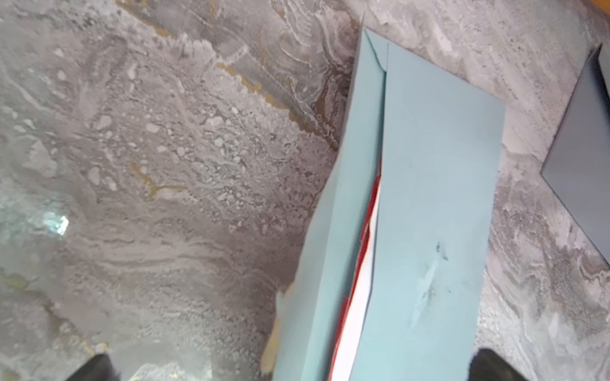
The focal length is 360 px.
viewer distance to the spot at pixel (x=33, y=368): 11.6 cm
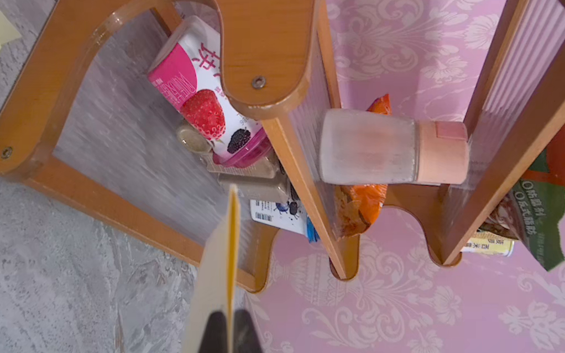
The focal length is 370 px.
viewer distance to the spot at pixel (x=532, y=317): 63.1 cm
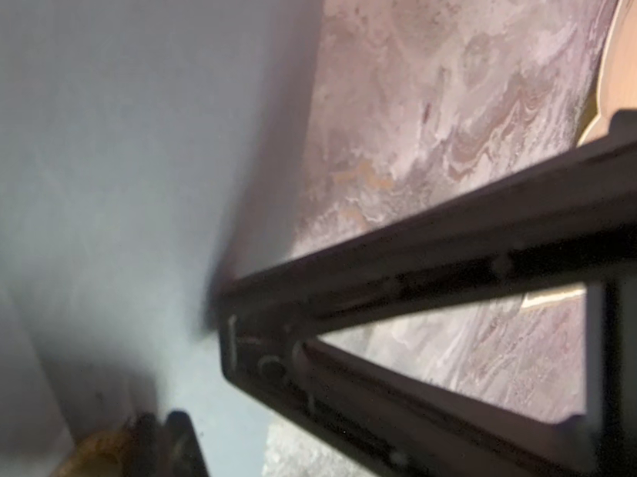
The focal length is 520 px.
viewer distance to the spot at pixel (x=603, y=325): 9.5 cm
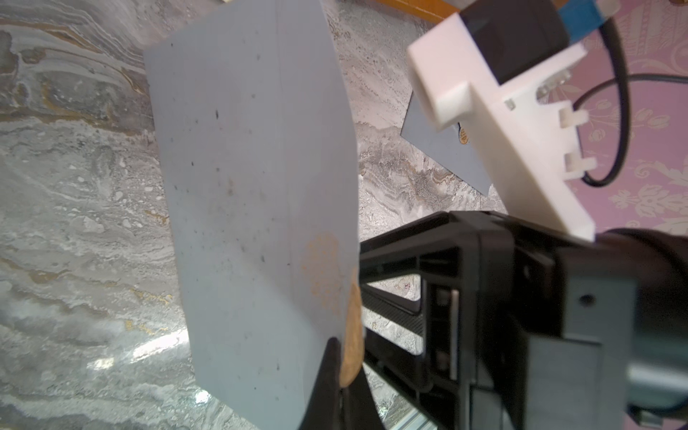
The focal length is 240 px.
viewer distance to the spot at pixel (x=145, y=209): 15.8 cm
